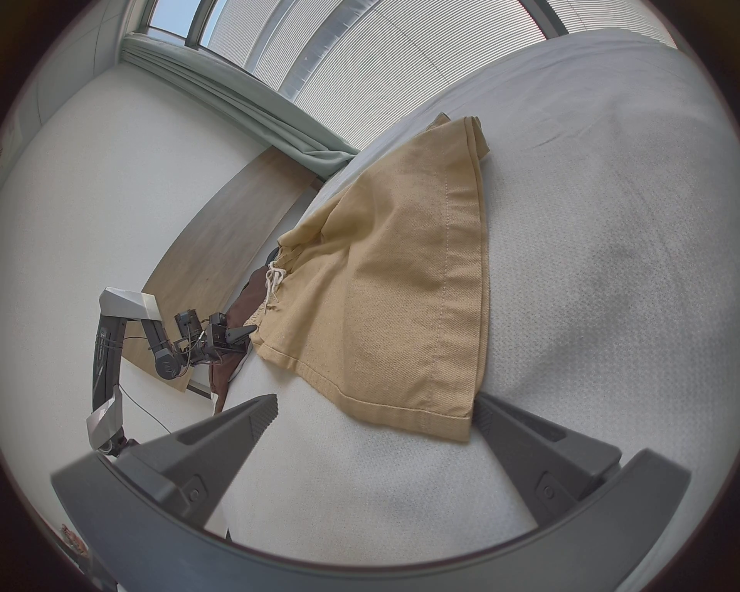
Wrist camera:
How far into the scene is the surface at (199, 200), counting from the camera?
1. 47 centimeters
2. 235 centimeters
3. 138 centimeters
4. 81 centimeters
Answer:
4
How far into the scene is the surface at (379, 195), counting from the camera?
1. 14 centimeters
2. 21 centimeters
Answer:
1
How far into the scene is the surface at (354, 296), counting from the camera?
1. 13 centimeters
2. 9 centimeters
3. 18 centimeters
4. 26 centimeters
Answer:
1
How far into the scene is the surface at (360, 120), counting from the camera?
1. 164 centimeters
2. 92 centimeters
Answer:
2
